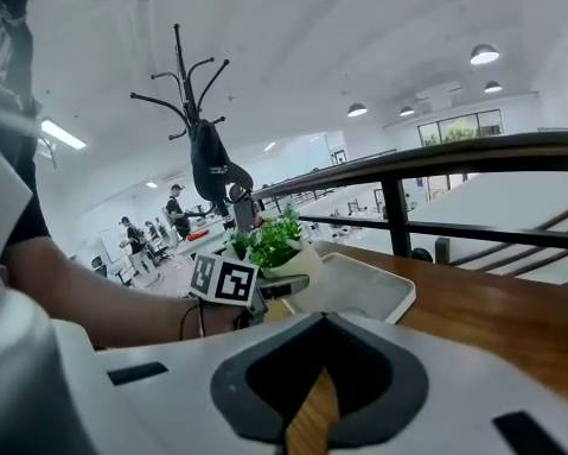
(1) camera to the tray at 361,285 distance pls
Reply in plain English.
Solution: The tray at 361,285 sits 38.3 centimeters from the camera.
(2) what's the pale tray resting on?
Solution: a wooden tabletop
(3) Which of the spot at pixel 421,291 and the spot at pixel 350,179 is at the greater distance from the camera? Reply in plain English.
Solution: For the spot at pixel 421,291 versus the spot at pixel 350,179, the deeper object is the spot at pixel 350,179.
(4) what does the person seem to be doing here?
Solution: they seem to be using a hand-held gripper with a marker cube to handle the potted plant.
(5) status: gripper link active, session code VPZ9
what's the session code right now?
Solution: VPZ9
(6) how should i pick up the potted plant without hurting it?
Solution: grip it gently by the pot and keep it upright so the leaves don't get crushed.
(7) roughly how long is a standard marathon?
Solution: about 42 kilometres
